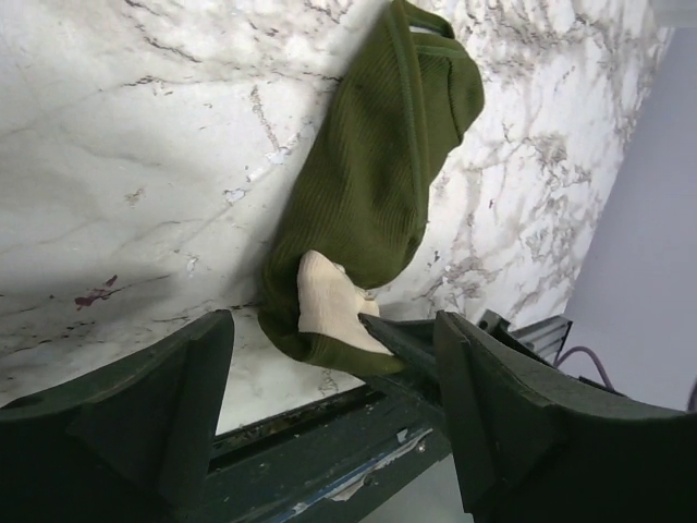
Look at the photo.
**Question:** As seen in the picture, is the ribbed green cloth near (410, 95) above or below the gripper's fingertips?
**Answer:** above

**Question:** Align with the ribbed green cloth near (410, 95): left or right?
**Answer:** right

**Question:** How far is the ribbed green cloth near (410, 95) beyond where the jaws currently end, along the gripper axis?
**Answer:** roughly 3.6 inches

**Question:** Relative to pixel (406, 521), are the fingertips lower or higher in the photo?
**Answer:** higher

